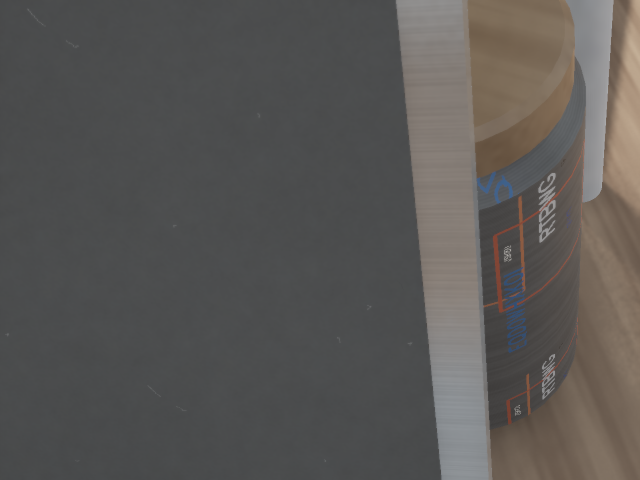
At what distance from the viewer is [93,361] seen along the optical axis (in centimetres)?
19.3

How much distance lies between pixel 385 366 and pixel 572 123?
0.073 meters

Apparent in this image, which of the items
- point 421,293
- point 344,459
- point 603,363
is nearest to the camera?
point 421,293

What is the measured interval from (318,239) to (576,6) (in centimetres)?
14.2

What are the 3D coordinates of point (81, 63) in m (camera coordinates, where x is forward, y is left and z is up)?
(0.154, 0.036, 0.027)

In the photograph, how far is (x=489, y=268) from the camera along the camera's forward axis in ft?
0.747

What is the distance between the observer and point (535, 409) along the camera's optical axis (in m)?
0.294

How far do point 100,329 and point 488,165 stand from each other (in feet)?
0.271

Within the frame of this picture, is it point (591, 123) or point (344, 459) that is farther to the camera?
point (591, 123)

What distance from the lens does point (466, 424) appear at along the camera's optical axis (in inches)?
7.31

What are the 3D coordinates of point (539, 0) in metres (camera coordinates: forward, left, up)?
(0.214, -0.046, 0.050)

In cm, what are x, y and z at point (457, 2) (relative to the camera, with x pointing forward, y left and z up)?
(13.8, -1.9, 3.2)

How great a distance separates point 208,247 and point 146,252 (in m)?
0.011

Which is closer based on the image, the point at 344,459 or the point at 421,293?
the point at 421,293

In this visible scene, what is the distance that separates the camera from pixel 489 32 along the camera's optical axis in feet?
0.692

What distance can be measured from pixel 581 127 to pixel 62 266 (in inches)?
4.44

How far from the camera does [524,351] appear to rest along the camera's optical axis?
263mm

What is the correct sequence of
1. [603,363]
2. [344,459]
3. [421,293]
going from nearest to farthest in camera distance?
[421,293] → [344,459] → [603,363]

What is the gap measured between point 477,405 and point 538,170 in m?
0.056

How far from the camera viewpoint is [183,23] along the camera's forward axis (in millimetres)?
147

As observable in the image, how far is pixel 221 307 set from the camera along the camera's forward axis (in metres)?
0.179

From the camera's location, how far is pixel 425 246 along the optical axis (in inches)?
6.43

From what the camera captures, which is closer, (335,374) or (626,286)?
(335,374)
